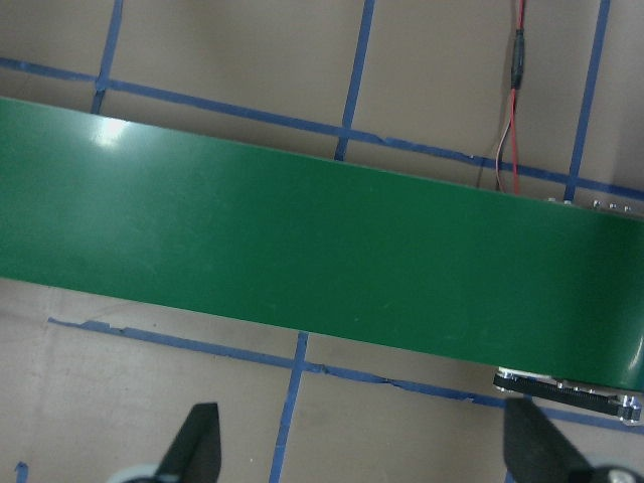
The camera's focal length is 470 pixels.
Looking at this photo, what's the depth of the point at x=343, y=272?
That's 397 millimetres.
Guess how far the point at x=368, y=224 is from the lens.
I'd estimate 397 millimetres.
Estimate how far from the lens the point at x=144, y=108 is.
Around 456 millimetres.
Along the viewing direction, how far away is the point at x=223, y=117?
I'd estimate 459 millimetres.
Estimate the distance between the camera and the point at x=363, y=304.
Somewhere near 398 millimetres.
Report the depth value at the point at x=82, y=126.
Estimated at 386 millimetres.
